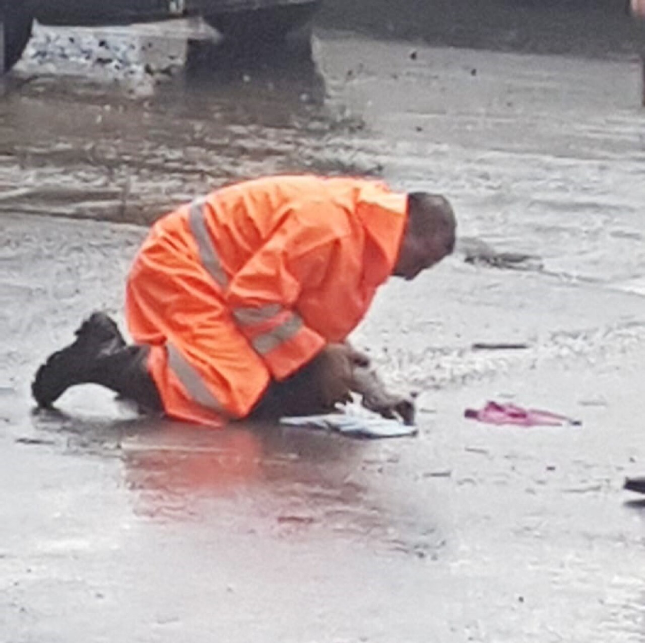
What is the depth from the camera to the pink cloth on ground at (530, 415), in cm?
1220.1
